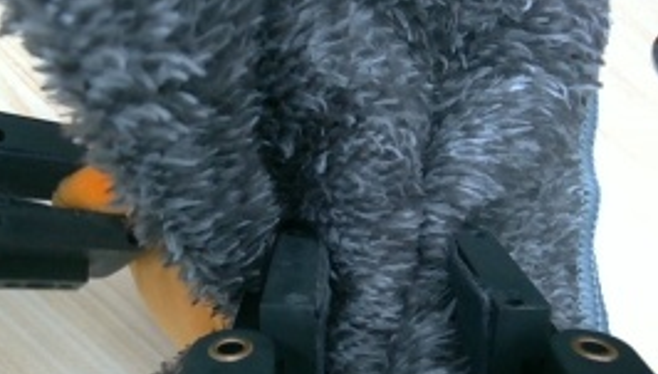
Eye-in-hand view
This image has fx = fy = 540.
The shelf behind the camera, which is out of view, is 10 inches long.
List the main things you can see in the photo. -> Grey furry cloth, black gripper parts, rounded orange object, pale surface
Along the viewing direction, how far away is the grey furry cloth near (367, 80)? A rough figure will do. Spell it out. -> Ninety millimetres
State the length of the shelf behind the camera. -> 10 inches
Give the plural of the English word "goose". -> Geese
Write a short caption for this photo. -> Black gripper jaws reach into a fluffy grey cloth, with a rounded orange object partly hidden behind it.
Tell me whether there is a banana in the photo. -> No
